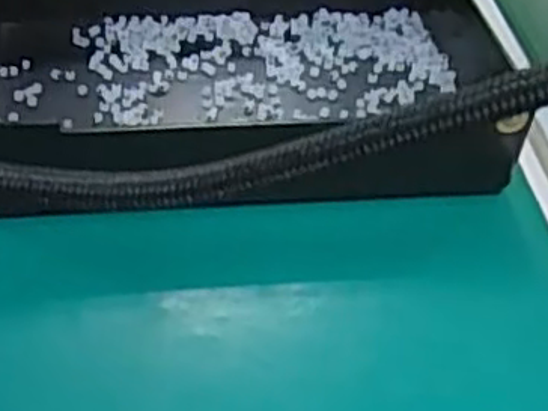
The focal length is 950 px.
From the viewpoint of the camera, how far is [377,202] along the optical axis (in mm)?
461

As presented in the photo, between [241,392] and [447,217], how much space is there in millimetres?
143

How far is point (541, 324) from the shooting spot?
1.370 ft

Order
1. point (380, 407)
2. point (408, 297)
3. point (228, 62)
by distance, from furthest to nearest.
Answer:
point (228, 62) > point (408, 297) > point (380, 407)

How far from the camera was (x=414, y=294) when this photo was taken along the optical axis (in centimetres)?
42.1

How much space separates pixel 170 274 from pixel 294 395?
77 millimetres

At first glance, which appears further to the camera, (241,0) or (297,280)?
(241,0)

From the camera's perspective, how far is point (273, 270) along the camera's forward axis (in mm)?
426

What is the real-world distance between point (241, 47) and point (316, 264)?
0.527 ft

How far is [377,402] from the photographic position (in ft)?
1.245

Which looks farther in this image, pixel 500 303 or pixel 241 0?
pixel 241 0

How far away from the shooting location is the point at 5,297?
0.397 m

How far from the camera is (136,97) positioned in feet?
1.612

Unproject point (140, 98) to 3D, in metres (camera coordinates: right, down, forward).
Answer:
(-0.070, -0.056, 0.492)

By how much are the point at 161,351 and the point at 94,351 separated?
0.027 m

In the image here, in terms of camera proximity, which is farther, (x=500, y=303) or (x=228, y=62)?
(x=228, y=62)

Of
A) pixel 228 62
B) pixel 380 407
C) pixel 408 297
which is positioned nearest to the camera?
pixel 380 407

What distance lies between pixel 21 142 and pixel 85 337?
0.087m

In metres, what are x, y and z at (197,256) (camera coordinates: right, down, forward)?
(-0.034, 0.023, 0.427)

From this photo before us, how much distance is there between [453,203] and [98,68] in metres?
0.200

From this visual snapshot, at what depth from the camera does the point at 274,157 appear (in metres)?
0.428

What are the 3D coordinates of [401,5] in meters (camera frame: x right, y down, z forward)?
(0.076, -0.120, 0.564)

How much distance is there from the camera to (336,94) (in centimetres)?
51.5
